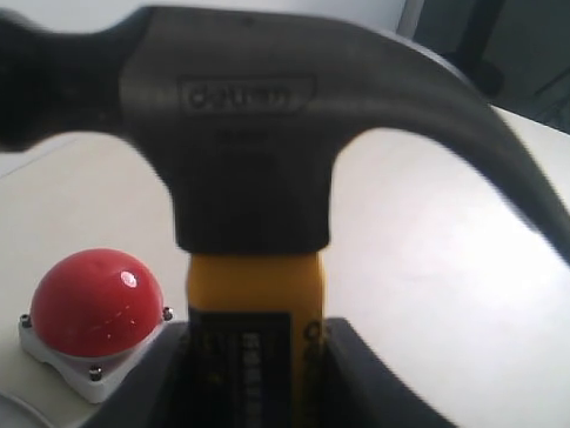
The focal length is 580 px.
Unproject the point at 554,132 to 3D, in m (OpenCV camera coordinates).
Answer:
(0.350, -0.107, 0.785)

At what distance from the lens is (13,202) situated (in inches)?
20.79

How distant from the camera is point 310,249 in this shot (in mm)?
90

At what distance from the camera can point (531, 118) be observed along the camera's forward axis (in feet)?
7.113

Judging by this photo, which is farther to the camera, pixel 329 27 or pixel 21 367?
pixel 21 367

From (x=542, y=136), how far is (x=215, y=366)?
2.512 ft

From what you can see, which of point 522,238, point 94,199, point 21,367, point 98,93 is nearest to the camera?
point 98,93

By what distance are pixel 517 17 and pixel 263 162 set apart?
265.0 cm

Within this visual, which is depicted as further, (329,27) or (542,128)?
(542,128)

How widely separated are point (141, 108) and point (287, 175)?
0.074 ft

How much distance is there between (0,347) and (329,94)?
1.351ft

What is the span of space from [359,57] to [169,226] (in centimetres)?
47.5

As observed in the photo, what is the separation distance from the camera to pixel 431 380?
1.485 ft

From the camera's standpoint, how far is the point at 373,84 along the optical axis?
0.080 metres

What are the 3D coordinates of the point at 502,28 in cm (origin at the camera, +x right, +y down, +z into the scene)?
(85.7, -73.3, 236.4)

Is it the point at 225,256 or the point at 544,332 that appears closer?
the point at 225,256

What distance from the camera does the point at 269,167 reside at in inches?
3.25

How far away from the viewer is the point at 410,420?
79mm

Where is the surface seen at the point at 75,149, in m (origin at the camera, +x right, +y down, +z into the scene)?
(-0.223, -0.068, 0.604)

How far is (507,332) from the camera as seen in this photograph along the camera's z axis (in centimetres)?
50.2

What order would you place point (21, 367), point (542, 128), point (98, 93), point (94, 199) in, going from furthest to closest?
point (542, 128) > point (94, 199) > point (21, 367) > point (98, 93)

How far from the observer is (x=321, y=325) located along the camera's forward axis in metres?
0.098

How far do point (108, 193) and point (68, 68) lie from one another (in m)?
0.500
